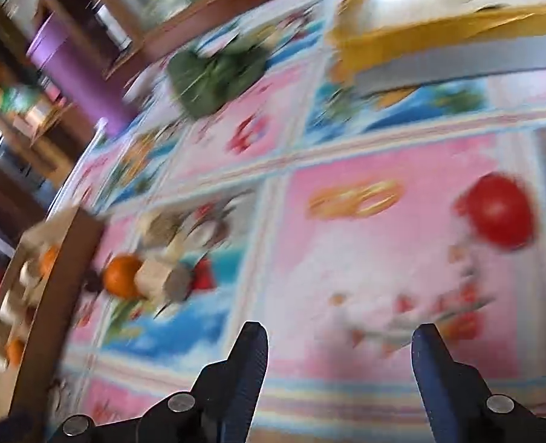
deeper of the spot at [297, 18] and the spot at [245, 157]: the spot at [297, 18]
the spot at [152, 277] distance to camera: 0.22 m
Euclidean the spot at [232, 138]–the spot at [245, 251]: 0.13 m
the spot at [232, 138] depth: 0.31 m
the spot at [237, 8] distance from viewpoint: 1.18 m
nearer item, the spot at [178, 5] vs the spot at [245, 251]: the spot at [245, 251]
straight-line distance the spot at [237, 8] to the spot at [152, 277]: 1.25 m
